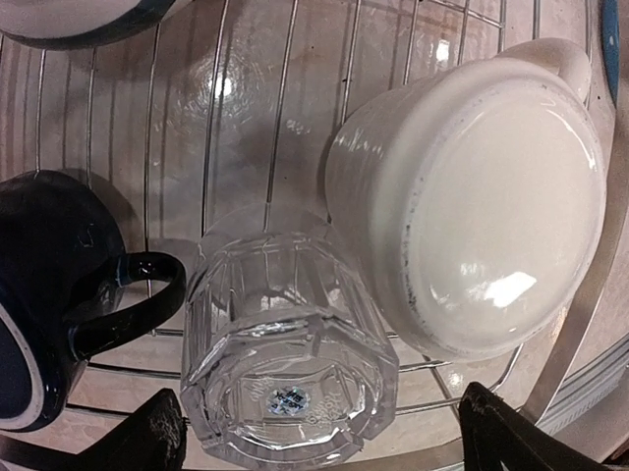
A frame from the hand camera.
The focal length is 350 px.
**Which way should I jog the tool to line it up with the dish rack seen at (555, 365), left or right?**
Right!

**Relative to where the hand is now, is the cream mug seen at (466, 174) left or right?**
Right!

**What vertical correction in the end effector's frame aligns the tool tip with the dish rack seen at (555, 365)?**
1.0 inches down

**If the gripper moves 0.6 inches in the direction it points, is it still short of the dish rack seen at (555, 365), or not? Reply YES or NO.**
YES

